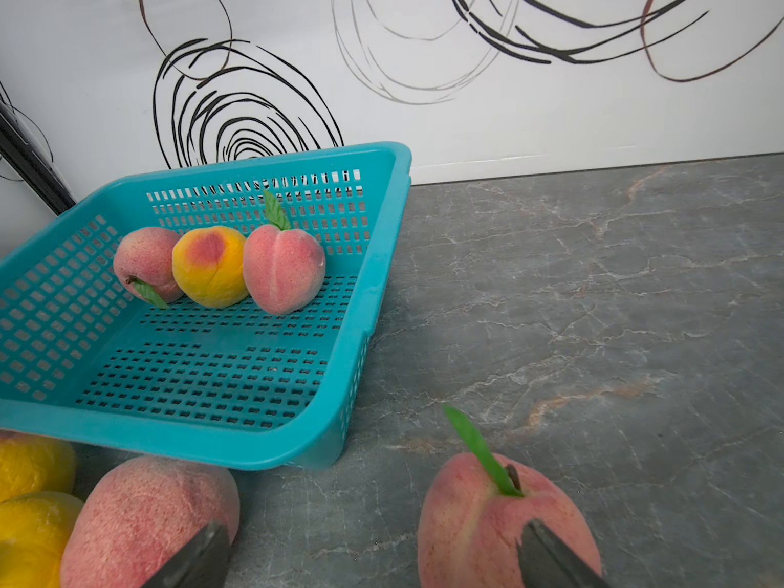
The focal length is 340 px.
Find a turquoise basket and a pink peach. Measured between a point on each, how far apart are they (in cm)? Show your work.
Turquoise basket: at (42, 352), depth ≈ 31.0 cm
Pink peach: at (284, 265), depth ≈ 28.7 cm
Gap in the image plane ≈ 23.5 cm
Depth gap = 31.0 − 28.7 = 2.3 cm
Straight-line distance = √(gap in the image plane² + depth gap²) = √(23.5² + 2.3²) = 23.6 cm
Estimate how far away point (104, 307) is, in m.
0.360
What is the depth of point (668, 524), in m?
0.174
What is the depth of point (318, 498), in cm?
21.8
